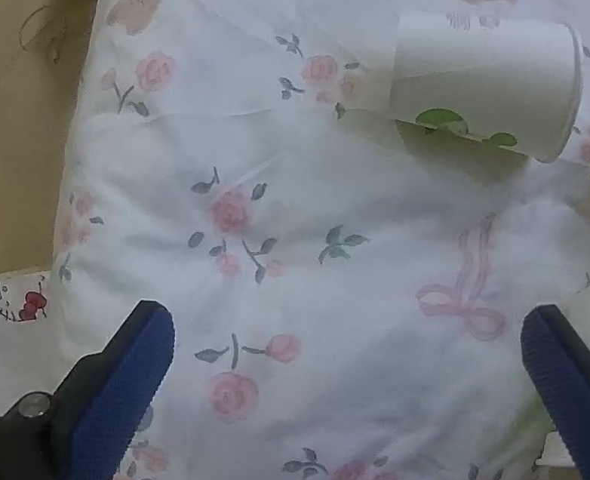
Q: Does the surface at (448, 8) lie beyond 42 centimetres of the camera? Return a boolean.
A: false
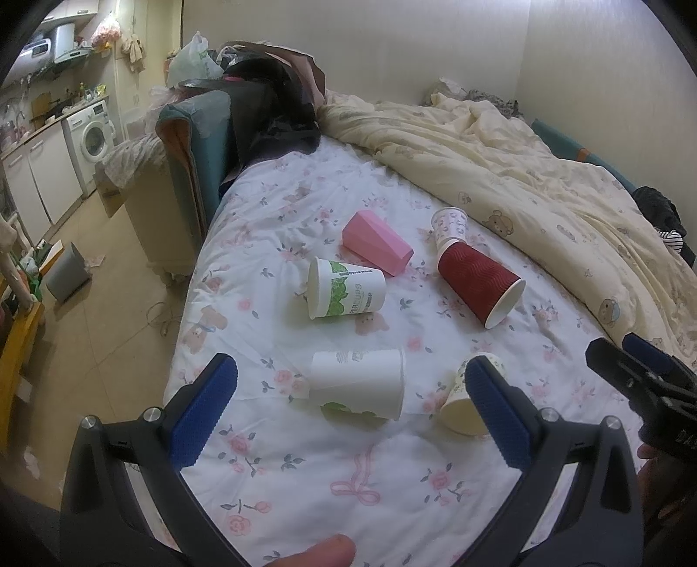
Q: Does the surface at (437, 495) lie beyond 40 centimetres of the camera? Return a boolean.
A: false
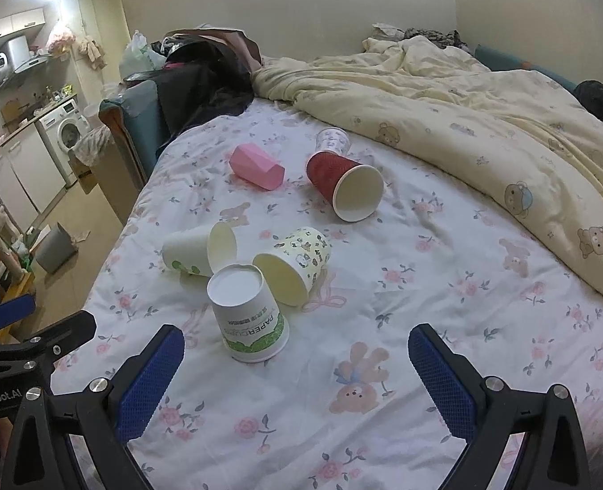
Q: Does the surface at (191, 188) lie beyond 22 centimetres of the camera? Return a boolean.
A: true
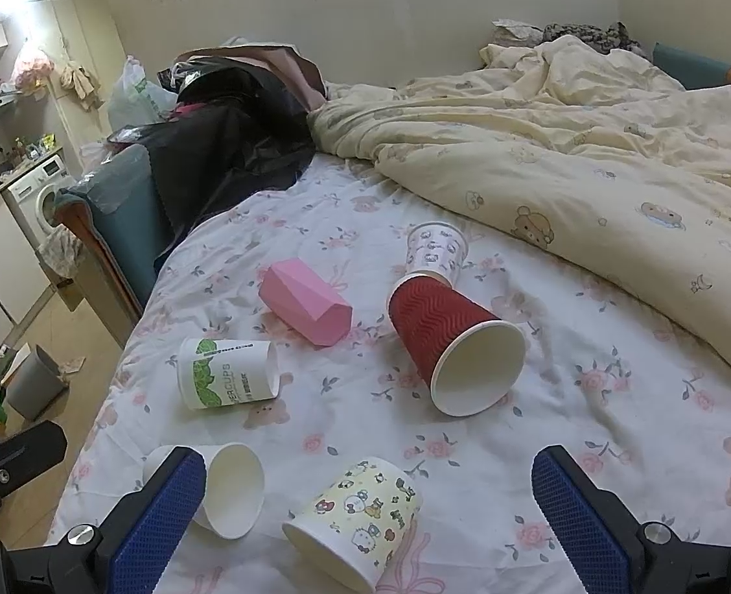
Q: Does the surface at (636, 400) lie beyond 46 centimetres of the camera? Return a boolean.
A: false
